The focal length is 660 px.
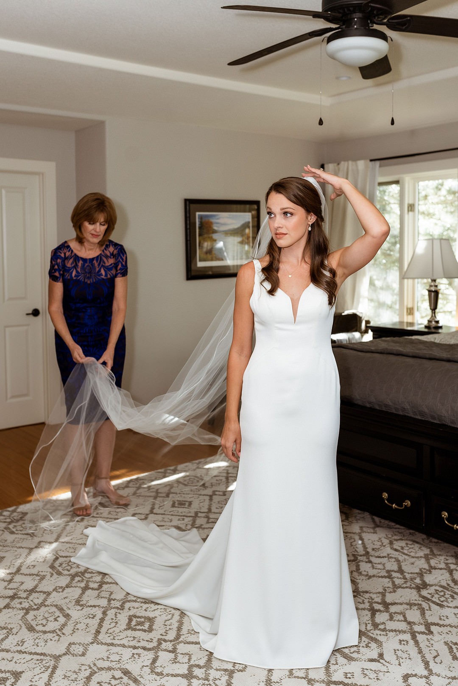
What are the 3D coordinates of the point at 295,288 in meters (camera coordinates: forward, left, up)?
(2.19, -0.22, 0.18)

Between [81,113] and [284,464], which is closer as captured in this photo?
[284,464]

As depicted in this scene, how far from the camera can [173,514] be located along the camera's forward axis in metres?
3.57

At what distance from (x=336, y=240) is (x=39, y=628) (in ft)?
15.3

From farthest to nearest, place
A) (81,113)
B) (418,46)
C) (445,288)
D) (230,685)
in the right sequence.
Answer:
(445,288) → (81,113) → (418,46) → (230,685)

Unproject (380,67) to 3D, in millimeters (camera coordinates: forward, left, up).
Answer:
(3000, -694, 1262)

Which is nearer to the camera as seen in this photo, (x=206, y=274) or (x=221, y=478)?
(x=221, y=478)

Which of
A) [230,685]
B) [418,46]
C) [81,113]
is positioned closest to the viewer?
[230,685]

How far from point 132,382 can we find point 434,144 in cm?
323

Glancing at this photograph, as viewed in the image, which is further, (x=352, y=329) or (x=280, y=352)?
(x=352, y=329)

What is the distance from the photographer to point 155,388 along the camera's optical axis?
557 cm

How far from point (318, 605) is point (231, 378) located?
2.71 ft

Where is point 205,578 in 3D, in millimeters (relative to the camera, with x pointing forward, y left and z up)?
(2506, 92, -900)

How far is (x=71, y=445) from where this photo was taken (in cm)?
339

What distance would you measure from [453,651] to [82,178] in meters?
4.46

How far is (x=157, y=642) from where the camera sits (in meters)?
2.36

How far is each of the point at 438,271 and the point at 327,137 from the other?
1.80m

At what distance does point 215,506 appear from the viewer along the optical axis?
3.69 m

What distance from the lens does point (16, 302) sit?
17.9 feet

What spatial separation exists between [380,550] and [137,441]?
1.34 meters

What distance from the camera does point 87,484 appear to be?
12.8 ft

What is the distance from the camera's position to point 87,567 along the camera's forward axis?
2957 mm

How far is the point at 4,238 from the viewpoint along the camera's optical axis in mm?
5332
